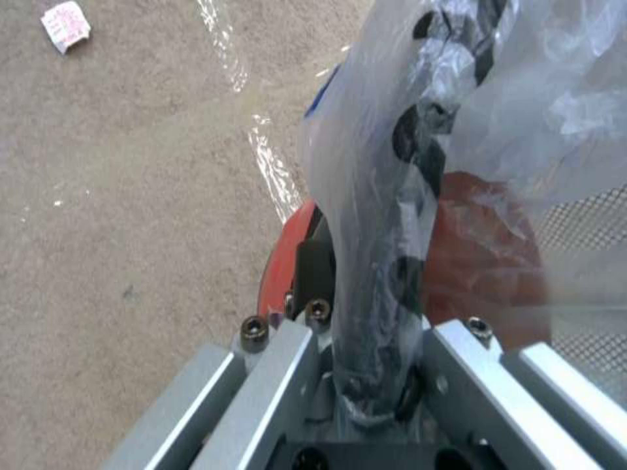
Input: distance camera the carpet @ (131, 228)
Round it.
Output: 40 centimeters
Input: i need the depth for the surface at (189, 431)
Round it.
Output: 7 centimeters
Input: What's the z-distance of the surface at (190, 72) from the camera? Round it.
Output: 47 centimeters
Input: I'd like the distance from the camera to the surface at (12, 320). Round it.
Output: 35 centimeters
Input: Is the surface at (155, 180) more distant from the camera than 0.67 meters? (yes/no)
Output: no
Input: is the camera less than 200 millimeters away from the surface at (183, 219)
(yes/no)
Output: no
